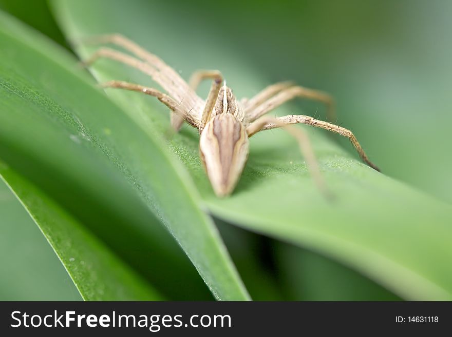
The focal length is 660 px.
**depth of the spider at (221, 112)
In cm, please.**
8

